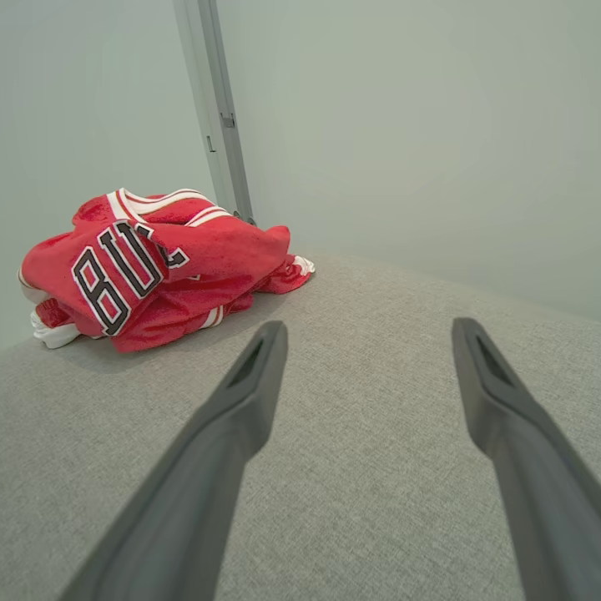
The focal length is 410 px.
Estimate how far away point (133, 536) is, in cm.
5.7
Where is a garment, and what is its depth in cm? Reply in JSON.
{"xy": [162, 264], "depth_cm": 32.7}
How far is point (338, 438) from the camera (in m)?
0.249
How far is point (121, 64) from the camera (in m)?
0.775
